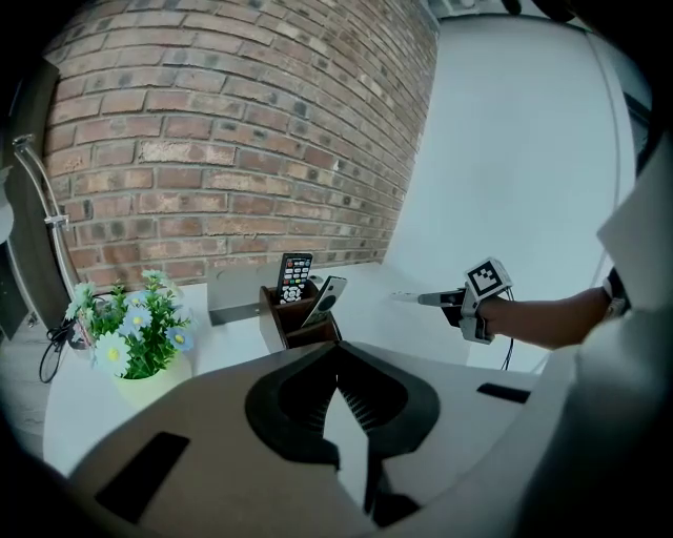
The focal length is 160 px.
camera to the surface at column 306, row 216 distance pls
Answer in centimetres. 51.9 centimetres
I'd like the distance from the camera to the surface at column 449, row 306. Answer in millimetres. 298 millimetres
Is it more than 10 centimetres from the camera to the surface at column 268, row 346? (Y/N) Y
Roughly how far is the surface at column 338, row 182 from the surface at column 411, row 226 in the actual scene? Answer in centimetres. 53.1 centimetres
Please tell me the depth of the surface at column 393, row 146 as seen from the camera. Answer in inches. 23.6 inches
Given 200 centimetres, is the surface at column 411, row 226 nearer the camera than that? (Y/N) Y
